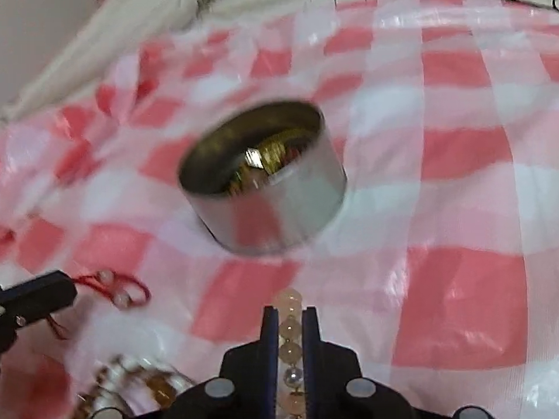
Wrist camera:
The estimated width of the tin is 88 millimetres.
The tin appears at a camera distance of 180 millimetres.
